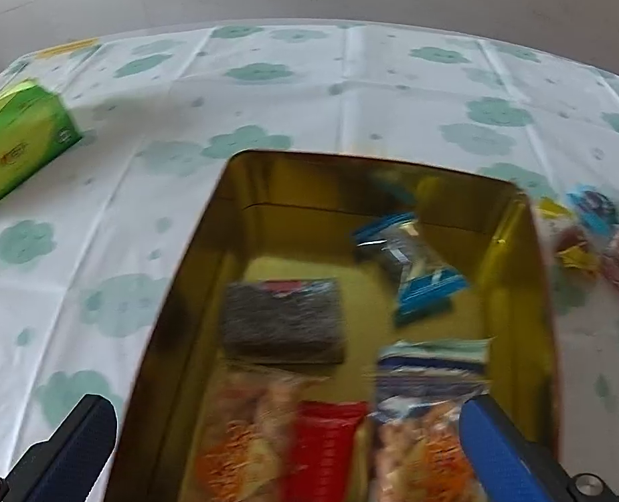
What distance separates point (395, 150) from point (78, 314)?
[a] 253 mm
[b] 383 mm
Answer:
a
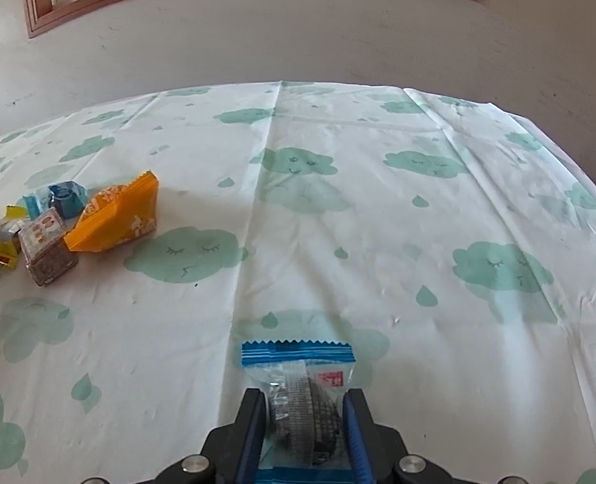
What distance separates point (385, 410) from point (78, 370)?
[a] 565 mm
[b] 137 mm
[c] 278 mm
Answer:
b
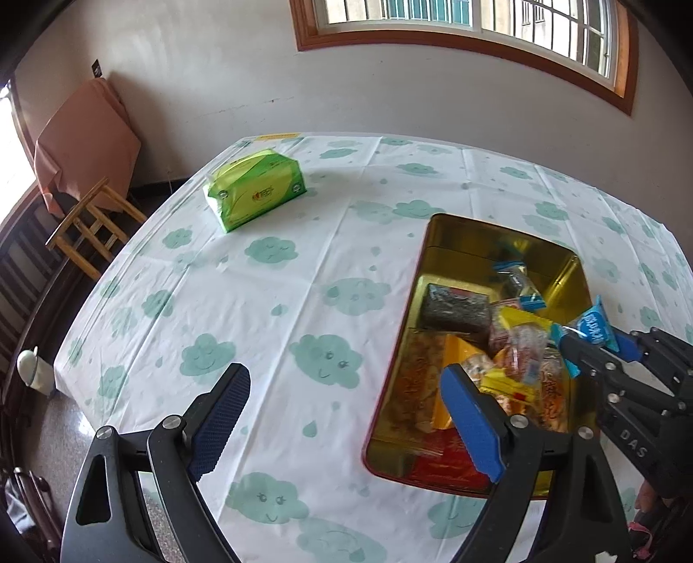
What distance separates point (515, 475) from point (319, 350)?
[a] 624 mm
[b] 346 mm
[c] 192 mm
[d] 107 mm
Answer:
c
